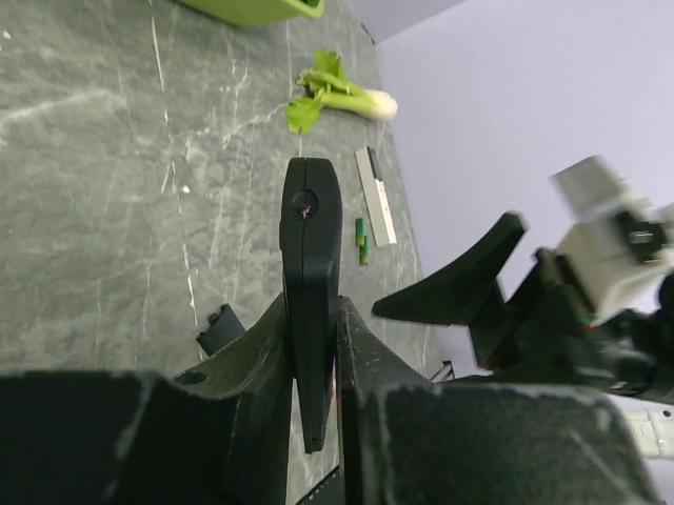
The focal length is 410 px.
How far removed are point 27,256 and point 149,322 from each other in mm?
75

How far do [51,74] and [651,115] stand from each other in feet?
2.765

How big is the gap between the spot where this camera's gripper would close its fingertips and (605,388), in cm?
14.1

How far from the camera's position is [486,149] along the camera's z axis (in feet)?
2.647

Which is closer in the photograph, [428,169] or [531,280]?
[531,280]

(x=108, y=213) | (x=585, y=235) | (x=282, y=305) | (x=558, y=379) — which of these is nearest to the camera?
(x=282, y=305)

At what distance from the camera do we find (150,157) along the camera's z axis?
0.281 m

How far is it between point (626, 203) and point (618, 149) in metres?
0.650

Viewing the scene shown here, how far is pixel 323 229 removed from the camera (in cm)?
9.1

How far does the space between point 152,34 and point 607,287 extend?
346 millimetres

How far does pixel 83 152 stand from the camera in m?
0.238

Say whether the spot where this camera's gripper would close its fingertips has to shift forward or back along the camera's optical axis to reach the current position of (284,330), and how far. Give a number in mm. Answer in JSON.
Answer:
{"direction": "back", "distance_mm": 41}

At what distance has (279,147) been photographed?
0.437 m

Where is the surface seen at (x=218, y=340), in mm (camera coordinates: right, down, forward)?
(-84, 61, 295)

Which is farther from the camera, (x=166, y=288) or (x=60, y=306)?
(x=166, y=288)

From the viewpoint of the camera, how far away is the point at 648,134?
690 millimetres

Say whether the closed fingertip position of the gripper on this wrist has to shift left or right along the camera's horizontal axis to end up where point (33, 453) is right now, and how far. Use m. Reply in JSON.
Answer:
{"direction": "left", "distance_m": 0.017}

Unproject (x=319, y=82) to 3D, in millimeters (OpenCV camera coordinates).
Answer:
(-20, -219, 520)

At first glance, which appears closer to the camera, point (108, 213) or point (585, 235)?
point (585, 235)

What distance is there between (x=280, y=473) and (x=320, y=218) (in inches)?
2.40

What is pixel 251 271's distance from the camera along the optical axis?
0.349 meters

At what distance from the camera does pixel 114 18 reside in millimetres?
280

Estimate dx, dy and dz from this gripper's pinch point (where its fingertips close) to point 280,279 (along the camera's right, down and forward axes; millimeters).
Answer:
(-45, 5, 235)

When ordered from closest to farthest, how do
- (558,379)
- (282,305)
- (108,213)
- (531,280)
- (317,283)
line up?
(317,283) → (282,305) → (558,379) → (108,213) → (531,280)

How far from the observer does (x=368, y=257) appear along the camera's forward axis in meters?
0.565

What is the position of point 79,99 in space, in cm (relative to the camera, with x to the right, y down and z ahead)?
(-15.3, -9.3, 24.3)

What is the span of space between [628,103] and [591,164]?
66.0 centimetres
